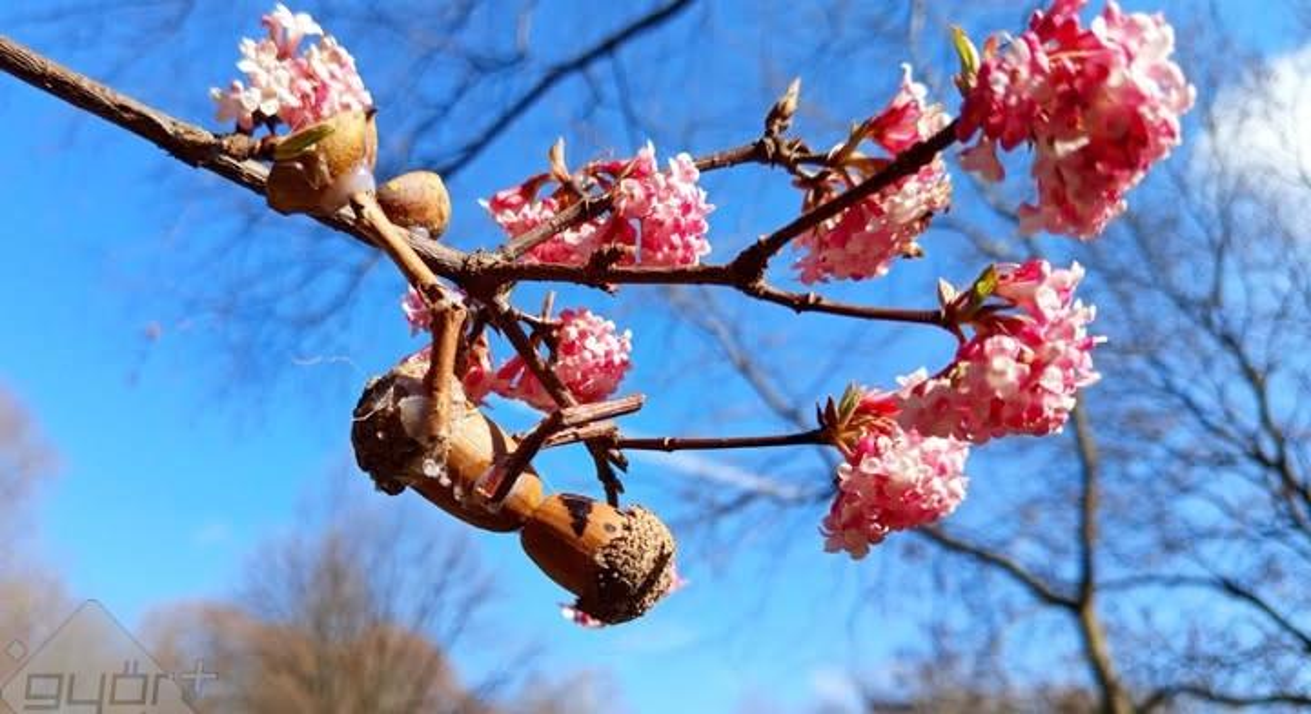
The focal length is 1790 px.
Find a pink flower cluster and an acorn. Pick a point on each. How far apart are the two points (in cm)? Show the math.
Pink flower cluster: at (574, 359), depth ≈ 32.7 cm
Acorn: at (412, 456), depth ≈ 24.7 cm
Gap across the image ≈ 2.3 cm
Depth gap = 32.7 - 24.7 = 8.0 cm
Straight-line distance = sqrt(gap across the image^2 + depth gap^2) = sqrt(2.3^2 + 8.0^2) = 8.3 cm
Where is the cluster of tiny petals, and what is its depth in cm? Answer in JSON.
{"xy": [632, 221], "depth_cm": 31.8}
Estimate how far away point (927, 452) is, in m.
0.30
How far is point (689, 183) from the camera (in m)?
0.32
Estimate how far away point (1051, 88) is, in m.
0.24
